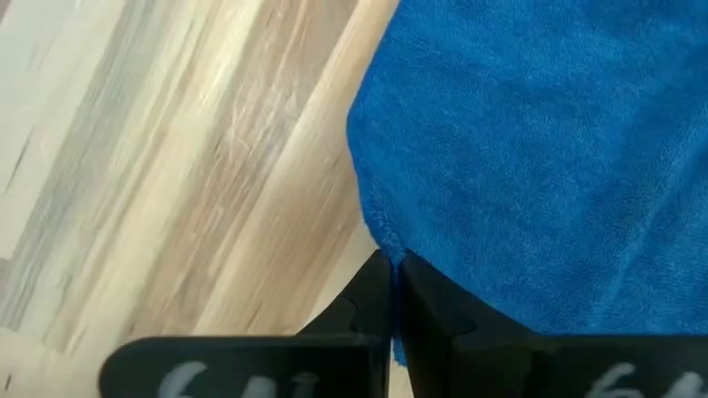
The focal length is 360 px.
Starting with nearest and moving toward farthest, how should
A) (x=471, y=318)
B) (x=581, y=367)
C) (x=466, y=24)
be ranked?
(x=581, y=367)
(x=471, y=318)
(x=466, y=24)

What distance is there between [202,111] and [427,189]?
0.108 metres

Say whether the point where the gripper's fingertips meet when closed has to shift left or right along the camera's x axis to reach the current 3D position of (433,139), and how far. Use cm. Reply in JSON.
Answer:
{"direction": "right", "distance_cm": 2.3}

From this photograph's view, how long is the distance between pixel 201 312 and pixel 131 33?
131 millimetres

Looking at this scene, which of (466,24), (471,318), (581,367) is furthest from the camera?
(466,24)

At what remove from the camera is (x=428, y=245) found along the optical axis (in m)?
0.160

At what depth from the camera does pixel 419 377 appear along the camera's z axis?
0.257 ft

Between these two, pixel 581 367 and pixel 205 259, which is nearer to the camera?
pixel 581 367

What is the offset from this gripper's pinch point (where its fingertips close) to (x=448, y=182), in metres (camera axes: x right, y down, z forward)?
(0.030, -0.028, 0.049)

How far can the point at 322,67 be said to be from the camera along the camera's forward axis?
0.163 meters

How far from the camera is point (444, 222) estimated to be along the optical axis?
160 millimetres

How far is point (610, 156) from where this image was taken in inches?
6.16

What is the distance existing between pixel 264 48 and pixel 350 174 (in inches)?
2.71

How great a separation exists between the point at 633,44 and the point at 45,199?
27.1cm

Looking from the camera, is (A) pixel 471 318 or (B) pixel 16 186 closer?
(A) pixel 471 318

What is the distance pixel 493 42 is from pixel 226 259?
0.504 feet

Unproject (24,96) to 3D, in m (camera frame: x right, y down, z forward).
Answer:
(-0.149, -0.048, 0.159)

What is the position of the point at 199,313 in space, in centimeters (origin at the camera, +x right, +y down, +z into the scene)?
(-7.4, 5.2, 16.8)

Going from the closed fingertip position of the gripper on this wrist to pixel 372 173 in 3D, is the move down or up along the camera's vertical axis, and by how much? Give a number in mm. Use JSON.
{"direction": "up", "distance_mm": 32}

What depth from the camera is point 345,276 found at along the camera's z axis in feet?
0.551

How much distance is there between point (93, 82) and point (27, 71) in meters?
0.029

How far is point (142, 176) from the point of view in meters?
0.163

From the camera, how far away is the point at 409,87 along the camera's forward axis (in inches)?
6.12

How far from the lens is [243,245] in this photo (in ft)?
0.547

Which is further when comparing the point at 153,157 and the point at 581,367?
the point at 153,157

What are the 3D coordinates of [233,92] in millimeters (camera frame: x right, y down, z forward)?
(-56, -50, 162)

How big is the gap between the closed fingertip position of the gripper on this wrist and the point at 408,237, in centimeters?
5.2
